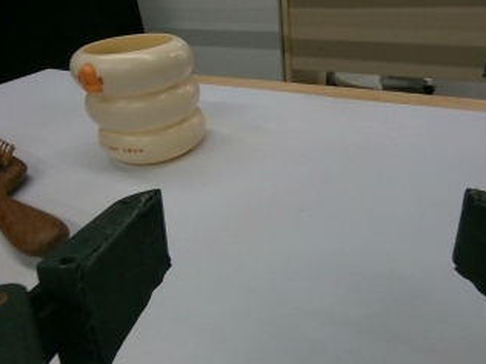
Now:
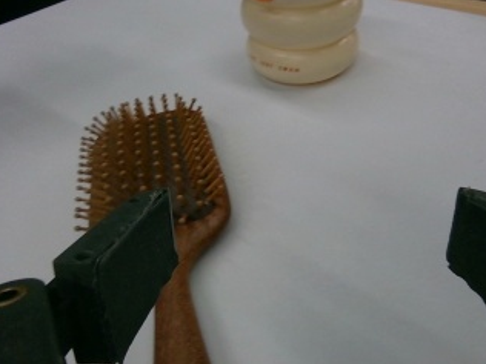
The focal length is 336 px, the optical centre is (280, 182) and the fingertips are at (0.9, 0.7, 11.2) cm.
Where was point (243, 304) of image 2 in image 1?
out of view
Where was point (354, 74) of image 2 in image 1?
[205, 149]
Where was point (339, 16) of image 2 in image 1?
[178, 99]
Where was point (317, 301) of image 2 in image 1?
out of view
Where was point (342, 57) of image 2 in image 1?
[187, 135]
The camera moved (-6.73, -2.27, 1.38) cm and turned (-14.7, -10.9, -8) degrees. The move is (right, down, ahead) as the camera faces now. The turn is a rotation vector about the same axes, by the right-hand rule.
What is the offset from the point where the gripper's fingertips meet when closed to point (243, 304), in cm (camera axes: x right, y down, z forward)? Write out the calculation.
Match in image 1: out of view, so can't triangulate
Depth ≈ 16.9 cm
Right of the camera = (x − centre x) × depth / focal length = (243 − 280) × 16.9 / 336 = -1.9 cm
Down from the camera = (y − centre y) × depth / focal length = (304 − 182) × 16.9 / 336 = 6.1 cm
From the fingertips = (right, down, depth) − fingertips = (-1.9, 6.1, 16.9) − (0.9, 0.7, 11.2) = (-2.8, 5.4, 5.7) cm
Between the fingers? no
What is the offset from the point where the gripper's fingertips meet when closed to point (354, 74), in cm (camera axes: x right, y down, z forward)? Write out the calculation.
Match in image 1: (205, 149)
Lens distortion: small
Without the rotation = (205, 149) rotated by (14.7, 10.9, 8) degrees = (279, 53)
Parallax in x = 279 − 354 = -75 px
Pixels from centre = 279 − 280 = -1 px
Depth = (focal length × move right − pixels from centre × move ahead) / parallax = (336 × (-6.73) − (-1) × 1.38) / (-75) = (-2261.28 − (-1.38)) / (-75) = -2259.9 / (-75) = 30.1 cm
Right of the camera = (x − centre x) × depth / focal length = (354 − 280) × 30.1 / 336 = 6.6 cm
Down from the camera = (y − centre y) × depth / focal length = (74 − 182) × 30.1 / 336 = -9.7 cm
From the fingertips = (right, down, depth) − fingertips = (6.6, -9.7, 30.1) − (0.9, 0.7, 11.2) = (5.7, -10.4, 18.9) cm
Between the fingers? no
